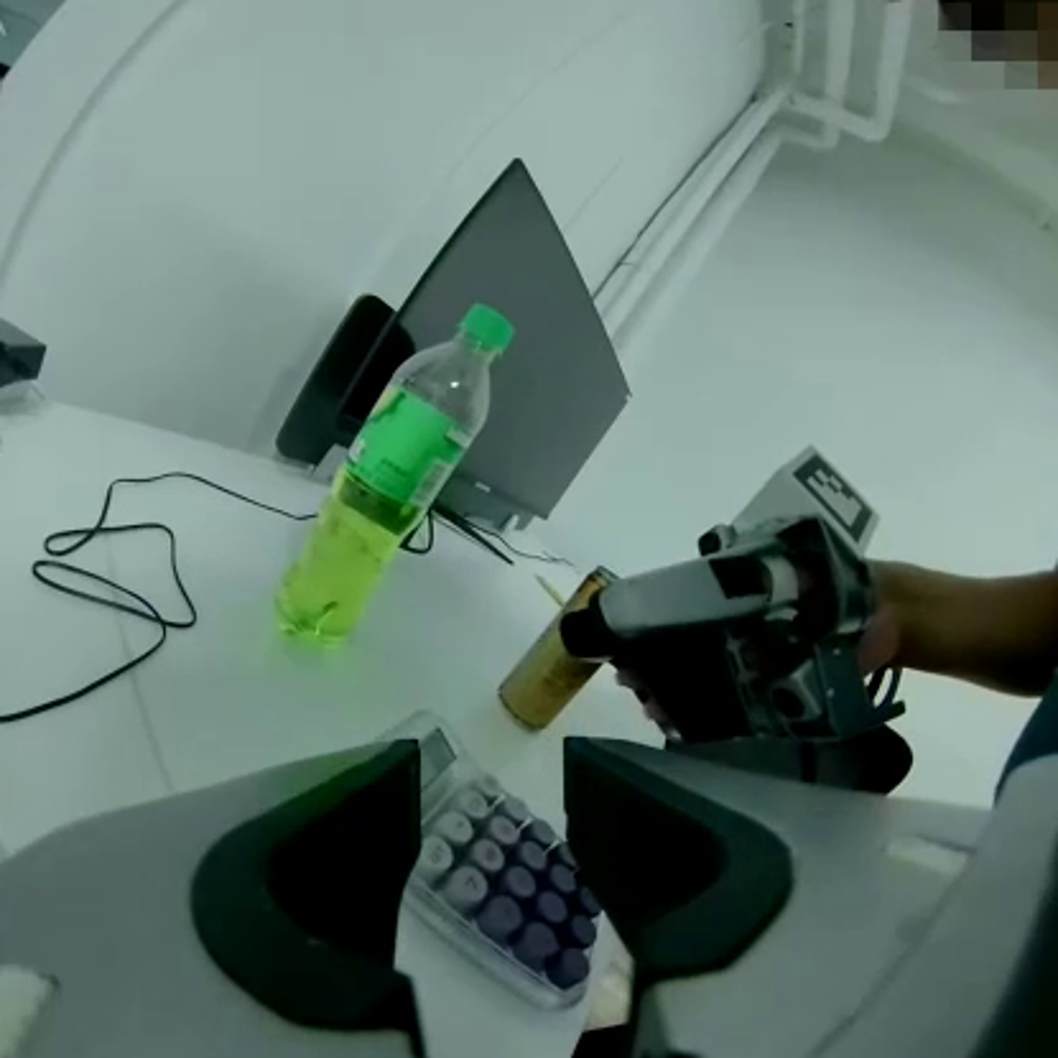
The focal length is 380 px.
1. Distance, the gold can seen at (549, 676) to the dark monitor seen at (562, 396)? Report lengths in cm. Leave out the unit.
53.1
2. Judging by the image, how wide do you think the green plastic bottle is? Report lengths in cm. Leave out the unit.
5.4
3. What is the depth value of the dark monitor seen at (562, 396)? Report lengths in cm. Leave out the unit.
65.4
4. How do the gold can and the green plastic bottle compare, which is closer to the camera?
green plastic bottle
